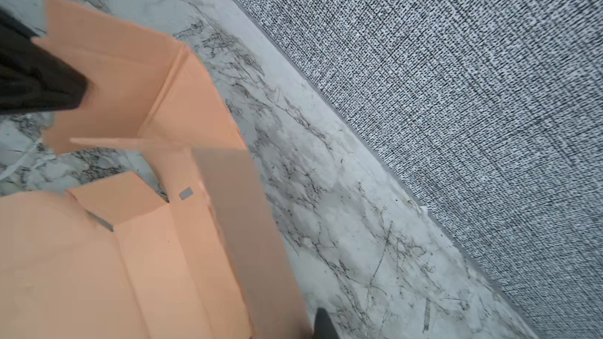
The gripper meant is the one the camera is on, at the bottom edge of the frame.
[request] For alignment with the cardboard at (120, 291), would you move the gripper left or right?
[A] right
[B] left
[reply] [B]
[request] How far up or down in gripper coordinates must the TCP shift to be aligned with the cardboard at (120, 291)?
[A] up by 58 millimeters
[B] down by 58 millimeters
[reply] [B]
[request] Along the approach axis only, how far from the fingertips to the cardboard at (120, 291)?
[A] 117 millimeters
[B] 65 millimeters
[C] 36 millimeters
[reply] [B]
